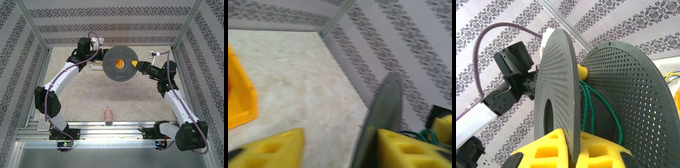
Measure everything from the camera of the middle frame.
Question: Is the orange bin located at column 238, row 101 on the gripper's right or left side?
Answer: Left

Question: What's the depth to the orange bin located at column 238, row 101?
Answer: 335 mm

